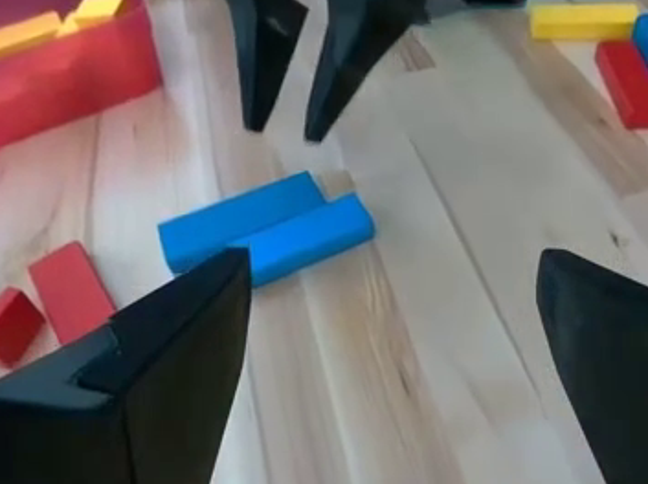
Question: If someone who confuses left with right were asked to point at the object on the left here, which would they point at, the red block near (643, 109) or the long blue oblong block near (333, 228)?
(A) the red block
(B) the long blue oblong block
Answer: A

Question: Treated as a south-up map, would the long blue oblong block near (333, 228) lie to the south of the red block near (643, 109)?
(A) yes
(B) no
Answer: B

